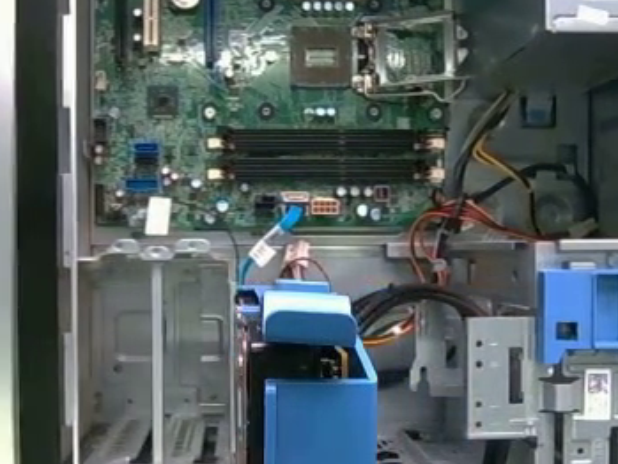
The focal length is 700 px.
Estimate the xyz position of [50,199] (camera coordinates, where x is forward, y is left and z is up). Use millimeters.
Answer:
(320, 121, 15)

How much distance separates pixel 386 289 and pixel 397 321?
36 millimetres

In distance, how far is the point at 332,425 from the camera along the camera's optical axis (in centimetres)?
12.0

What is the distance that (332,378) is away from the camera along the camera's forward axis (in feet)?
0.41

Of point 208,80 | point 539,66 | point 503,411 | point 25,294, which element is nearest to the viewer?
point 25,294

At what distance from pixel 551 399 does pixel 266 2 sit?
31.5cm

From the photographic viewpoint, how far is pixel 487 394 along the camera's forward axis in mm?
350

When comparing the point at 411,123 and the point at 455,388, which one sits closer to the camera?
the point at 455,388

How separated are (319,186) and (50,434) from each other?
24.8cm

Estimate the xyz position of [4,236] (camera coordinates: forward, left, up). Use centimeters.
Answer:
(48.4, 21.8, -0.3)

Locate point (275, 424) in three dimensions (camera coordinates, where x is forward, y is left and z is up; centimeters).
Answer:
(11.9, 0.6, -3.3)

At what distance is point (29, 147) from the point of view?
0.32 meters

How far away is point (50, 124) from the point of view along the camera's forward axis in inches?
12.64

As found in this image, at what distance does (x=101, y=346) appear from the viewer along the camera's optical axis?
484 millimetres

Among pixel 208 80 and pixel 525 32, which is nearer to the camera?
pixel 525 32

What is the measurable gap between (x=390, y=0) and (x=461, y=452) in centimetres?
31.0

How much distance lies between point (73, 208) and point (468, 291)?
24.7cm

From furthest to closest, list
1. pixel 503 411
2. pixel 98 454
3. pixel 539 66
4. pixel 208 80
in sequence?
pixel 208 80 > pixel 539 66 > pixel 98 454 > pixel 503 411

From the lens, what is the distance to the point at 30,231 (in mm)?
318

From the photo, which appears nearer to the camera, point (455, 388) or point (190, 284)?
point (455, 388)

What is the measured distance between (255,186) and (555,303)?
21.7cm

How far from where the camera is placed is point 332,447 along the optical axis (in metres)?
0.12

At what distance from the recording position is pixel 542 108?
517mm
